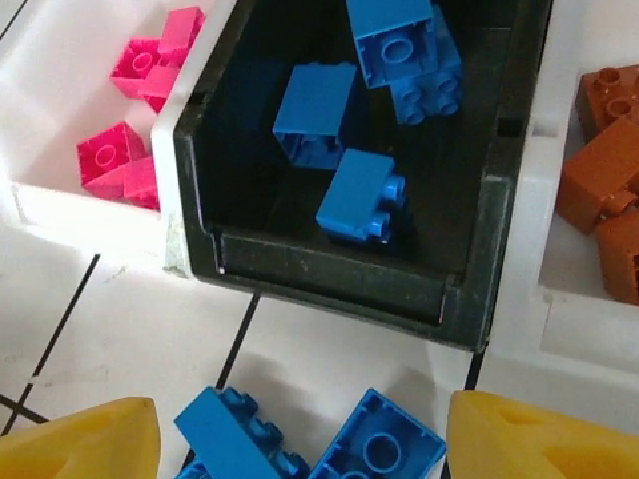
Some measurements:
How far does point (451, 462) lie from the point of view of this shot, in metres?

0.093m

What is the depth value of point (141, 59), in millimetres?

304mm

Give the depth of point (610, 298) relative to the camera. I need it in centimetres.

20.1cm

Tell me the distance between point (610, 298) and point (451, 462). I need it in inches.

5.4in

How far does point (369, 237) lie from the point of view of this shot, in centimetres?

19.8cm

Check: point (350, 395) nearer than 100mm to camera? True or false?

False

